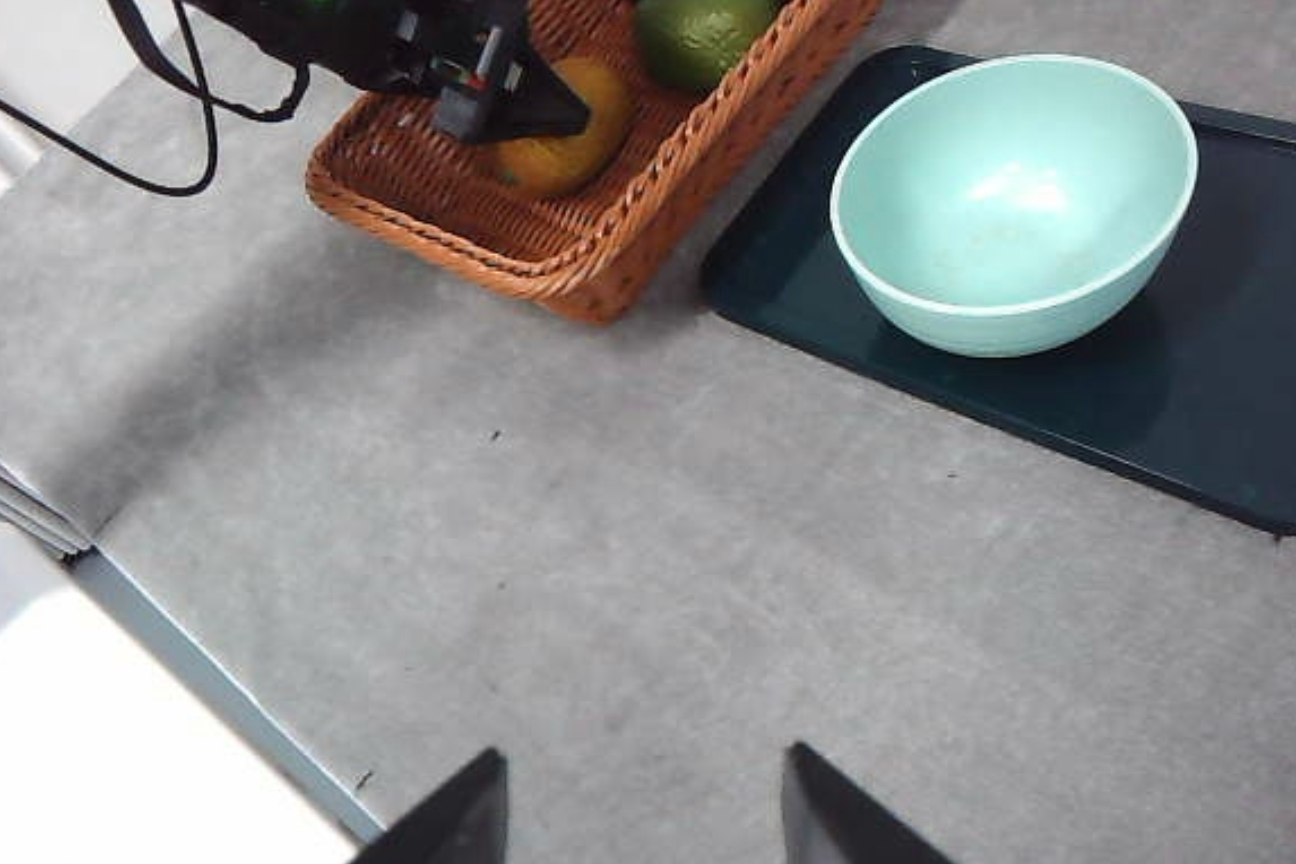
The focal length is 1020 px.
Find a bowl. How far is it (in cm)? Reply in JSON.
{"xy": [1012, 200], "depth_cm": 40.8}
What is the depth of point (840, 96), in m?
0.483
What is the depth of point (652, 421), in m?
0.432
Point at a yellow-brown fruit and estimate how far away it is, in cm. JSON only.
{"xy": [566, 166], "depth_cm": 46.7}
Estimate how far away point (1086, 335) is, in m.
0.381
